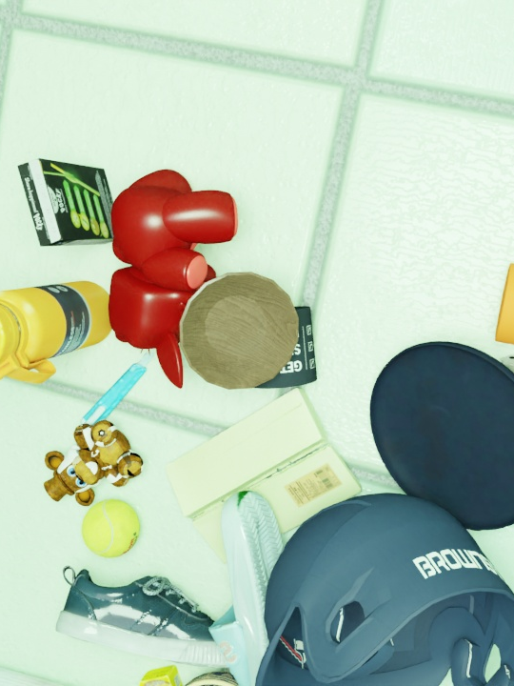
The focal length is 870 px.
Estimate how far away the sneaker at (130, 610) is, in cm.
98.3
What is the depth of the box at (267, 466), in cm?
95.4
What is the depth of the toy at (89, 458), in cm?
98.8
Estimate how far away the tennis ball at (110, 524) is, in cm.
99.0
